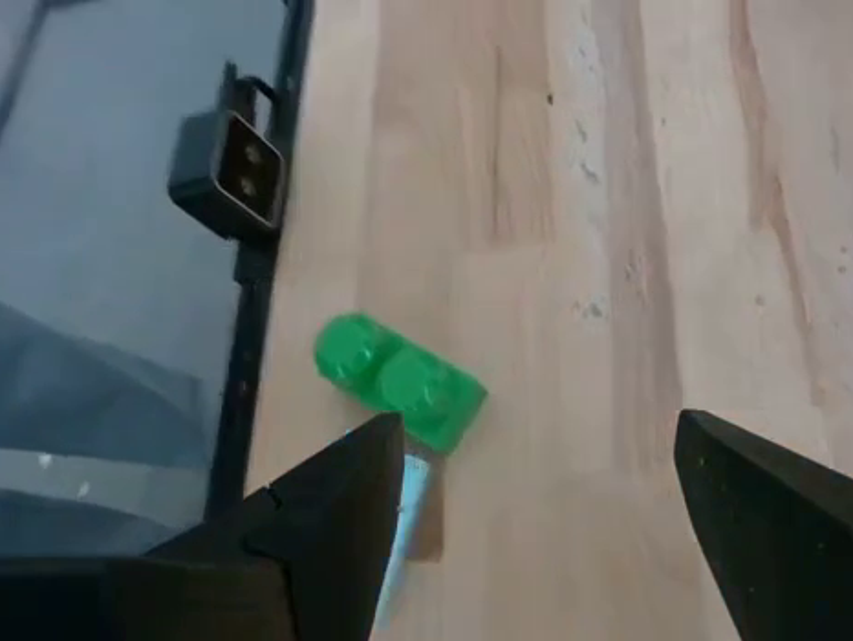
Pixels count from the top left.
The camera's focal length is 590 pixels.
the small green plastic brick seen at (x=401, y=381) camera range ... 21.6 cm
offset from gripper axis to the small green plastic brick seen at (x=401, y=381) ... left 3.9 cm, then down 3.6 cm
